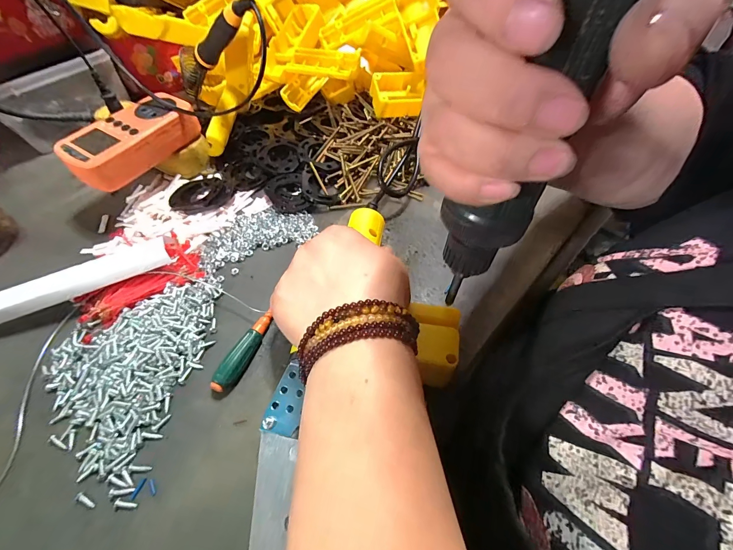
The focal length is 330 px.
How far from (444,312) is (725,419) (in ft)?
0.468

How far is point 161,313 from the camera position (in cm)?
27.4

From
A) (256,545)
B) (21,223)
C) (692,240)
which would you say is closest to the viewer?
(256,545)

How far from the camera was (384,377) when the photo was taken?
14.8 centimetres

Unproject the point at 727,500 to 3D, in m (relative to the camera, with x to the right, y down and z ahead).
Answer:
(0.140, 0.087, 0.126)

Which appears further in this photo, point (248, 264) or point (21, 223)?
point (21, 223)

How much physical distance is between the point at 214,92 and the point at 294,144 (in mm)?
155

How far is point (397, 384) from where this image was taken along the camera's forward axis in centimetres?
14.8

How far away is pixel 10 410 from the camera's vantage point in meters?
0.247

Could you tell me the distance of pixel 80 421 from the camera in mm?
237

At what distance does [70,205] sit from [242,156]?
0.202 meters

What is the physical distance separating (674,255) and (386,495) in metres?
0.213

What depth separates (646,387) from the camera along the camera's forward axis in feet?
0.565

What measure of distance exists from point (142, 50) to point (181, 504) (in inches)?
23.01

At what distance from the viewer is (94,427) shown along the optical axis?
23.5cm

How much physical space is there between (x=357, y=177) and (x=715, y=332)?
1.046ft

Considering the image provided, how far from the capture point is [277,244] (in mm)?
330

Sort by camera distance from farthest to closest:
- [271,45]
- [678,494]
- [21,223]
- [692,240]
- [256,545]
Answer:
1. [271,45]
2. [21,223]
3. [692,240]
4. [256,545]
5. [678,494]

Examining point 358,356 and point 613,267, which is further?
point 613,267

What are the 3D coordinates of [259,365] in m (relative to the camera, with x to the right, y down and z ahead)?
(-0.086, 0.072, 0.260)

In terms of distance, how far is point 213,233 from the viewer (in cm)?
33.6

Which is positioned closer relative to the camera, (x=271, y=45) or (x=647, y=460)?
(x=647, y=460)

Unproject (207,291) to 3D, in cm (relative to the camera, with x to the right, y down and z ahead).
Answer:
(-14.5, 1.5, 29.6)
